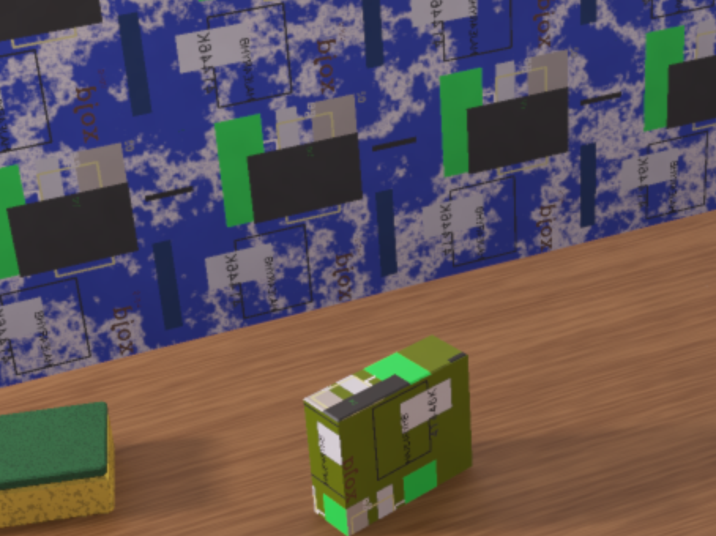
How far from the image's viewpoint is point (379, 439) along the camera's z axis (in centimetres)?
70.2

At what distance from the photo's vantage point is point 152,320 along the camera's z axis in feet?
4.182

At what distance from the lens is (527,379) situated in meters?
0.820

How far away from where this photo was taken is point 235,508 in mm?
738

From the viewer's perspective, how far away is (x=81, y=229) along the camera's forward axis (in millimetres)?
1214

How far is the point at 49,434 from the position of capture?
75.4 cm

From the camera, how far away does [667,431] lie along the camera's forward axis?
0.770m

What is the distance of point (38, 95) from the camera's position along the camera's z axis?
1151 mm

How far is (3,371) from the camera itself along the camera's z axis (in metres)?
1.245
